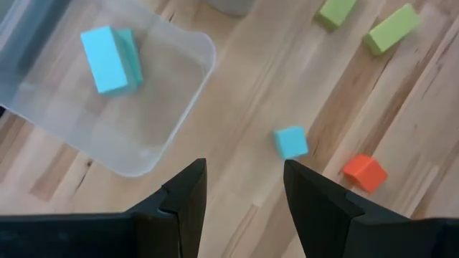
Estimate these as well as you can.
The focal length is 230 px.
Q: If the camera were centred on the light blue block at pixel column 289, row 136 and should pan to centre the red-orange cube at pixel column 363, row 172, which pan direction would be an error, right or left?
A: left
Q: Hauling the red-orange cube at pixel column 363, row 172 over to the light blue block at pixel column 289, row 136, which side of the red-orange cube at pixel column 363, row 172 is the trailing side, left or right?
A: right
